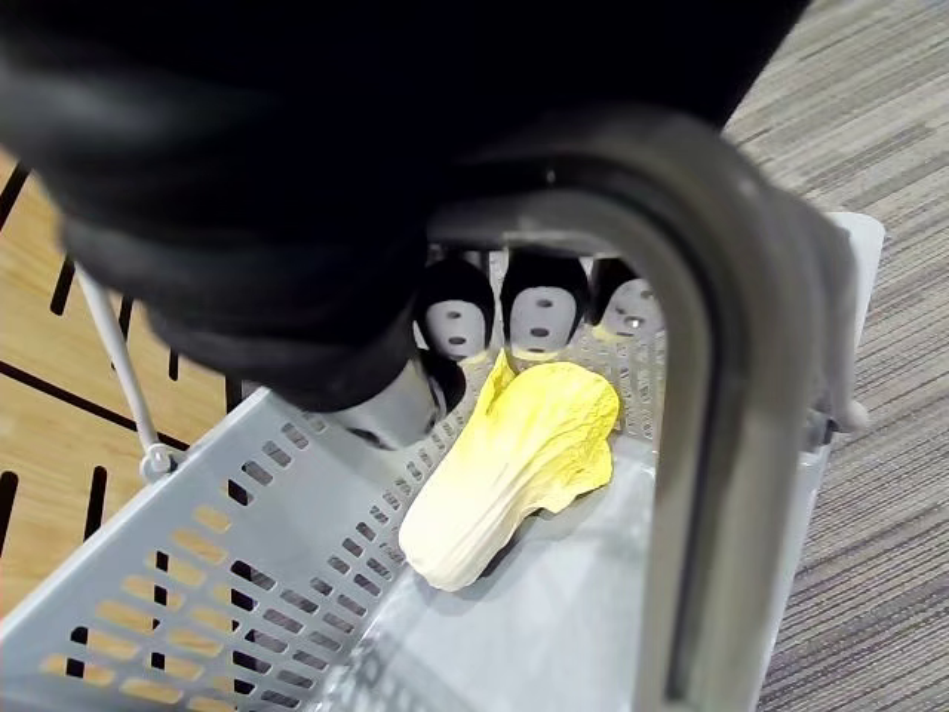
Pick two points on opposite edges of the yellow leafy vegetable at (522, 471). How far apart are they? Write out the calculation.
True size ≈ 17.2 cm
Opposite edges: (453, 589), (584, 368)
Apparent size = √((584 − 453)² + (589 − 368)²) = 257 px
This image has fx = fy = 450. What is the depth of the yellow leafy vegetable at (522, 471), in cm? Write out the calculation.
Distance = focal length × true size ÷ apparent size = 450 × 17.2 ÷ 257 = 30.1 cm
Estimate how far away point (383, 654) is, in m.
0.32
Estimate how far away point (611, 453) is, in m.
0.32
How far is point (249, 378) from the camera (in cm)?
7.7
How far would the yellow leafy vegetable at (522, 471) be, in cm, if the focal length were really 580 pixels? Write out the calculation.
Distance = focal length × true size ÷ apparent size = 580 × 17.2 ÷ 257 = 38.8 cm
